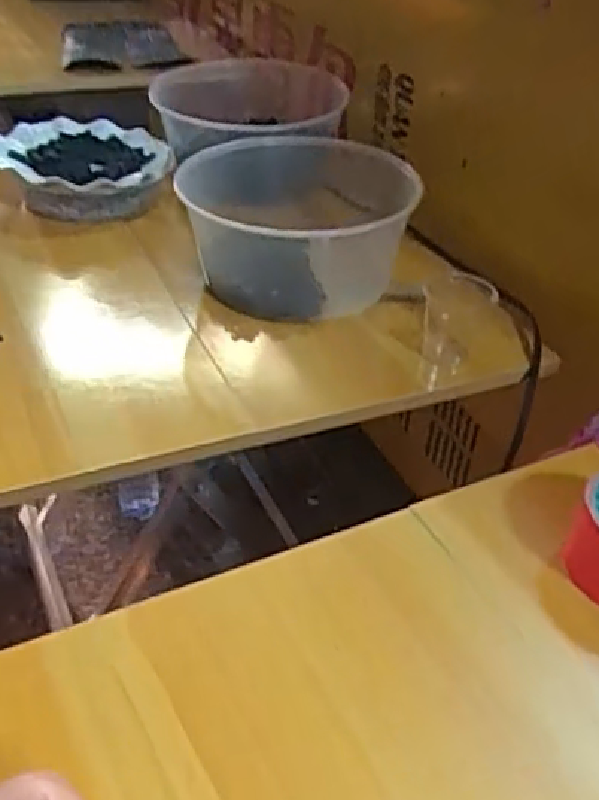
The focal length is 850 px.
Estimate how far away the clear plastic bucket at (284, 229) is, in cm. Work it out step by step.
Edges: (175, 193), (423, 193)
Physical size: about 24.6 cm
Apparent size = 423 - 175 = 248 px
Distance from the camera = focal length * physical size / apparent size = 850 * 24.6 / 248 = 84.3 cm
